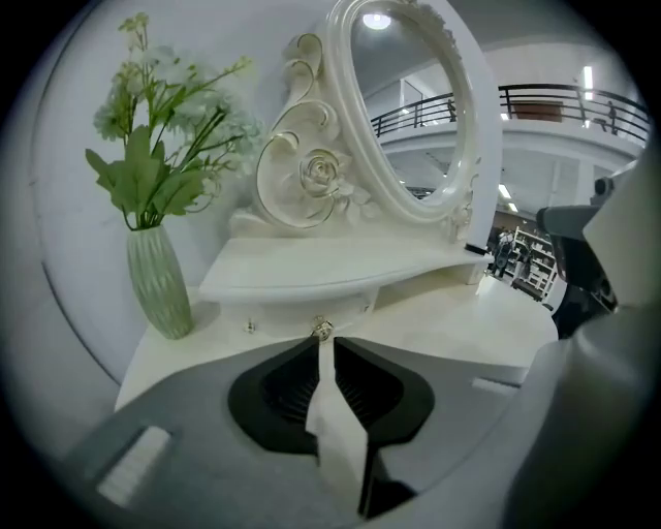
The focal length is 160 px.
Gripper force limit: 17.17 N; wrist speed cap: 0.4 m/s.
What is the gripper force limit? The gripper force limit is 17.17 N.
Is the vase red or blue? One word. Green
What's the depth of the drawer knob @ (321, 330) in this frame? ~15.9 cm.
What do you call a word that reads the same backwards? A palindrome
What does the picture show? A gripper faces a white dressing table with an ornate oval mirror, beside a green vase of artificial-looking flowers.
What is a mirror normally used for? Seeing your reflection
